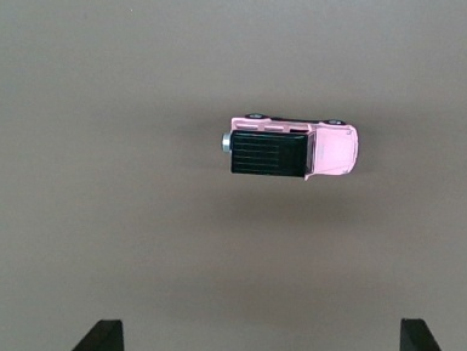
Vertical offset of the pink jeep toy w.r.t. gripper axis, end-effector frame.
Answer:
0.045 meters up
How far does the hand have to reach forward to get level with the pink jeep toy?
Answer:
Around 0.250 meters
